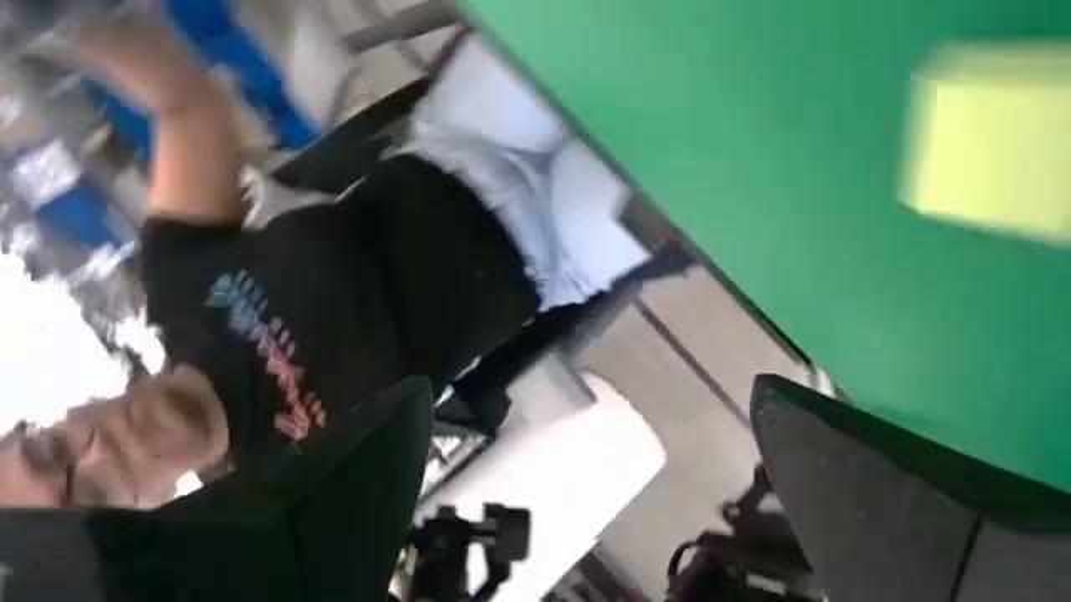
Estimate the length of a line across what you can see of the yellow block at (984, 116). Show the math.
Actual size: about 3.7 cm
Edge pixels: (984, 42), (984, 229)
Size in the image = 229 - 42 = 187 px
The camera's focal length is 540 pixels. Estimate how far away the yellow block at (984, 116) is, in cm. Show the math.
Depth = focal length * actual size / size in the image = 540 * 3.7 / 187 = 10.7 cm
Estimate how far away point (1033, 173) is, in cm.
9.9
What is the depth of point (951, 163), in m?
0.107
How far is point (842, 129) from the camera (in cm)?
14.0
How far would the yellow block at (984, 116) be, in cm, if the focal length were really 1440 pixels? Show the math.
Depth = focal length * actual size / size in the image = 1440 * 3.7 / 187 = 28.5 cm
